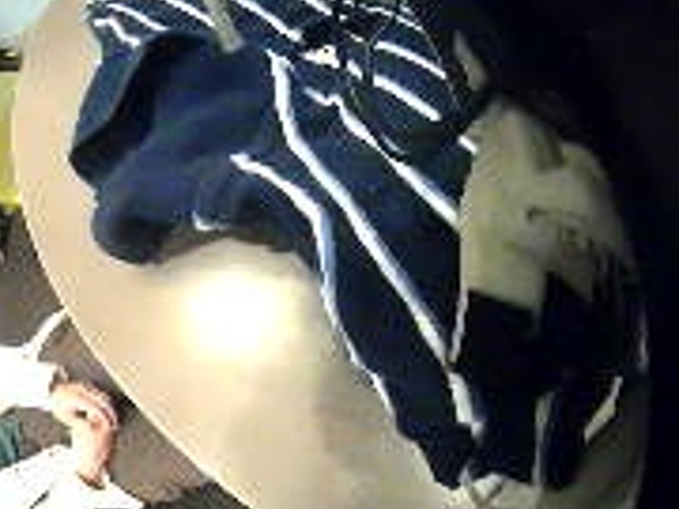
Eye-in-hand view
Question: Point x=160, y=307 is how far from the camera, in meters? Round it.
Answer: The range from the camera to point x=160, y=307 is 0.15 m.

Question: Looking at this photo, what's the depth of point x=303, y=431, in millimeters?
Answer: Along the camera's viewing axis, point x=303, y=431 is 133 mm out.

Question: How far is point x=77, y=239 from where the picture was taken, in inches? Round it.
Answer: The z-distance from the camera to point x=77, y=239 is 6 in.

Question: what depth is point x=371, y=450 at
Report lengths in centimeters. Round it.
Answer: The range from the camera to point x=371, y=450 is 13 cm.

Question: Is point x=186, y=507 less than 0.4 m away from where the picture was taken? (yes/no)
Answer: no

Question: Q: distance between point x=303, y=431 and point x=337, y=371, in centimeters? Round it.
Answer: From point x=303, y=431 to point x=337, y=371 it is 4 cm.

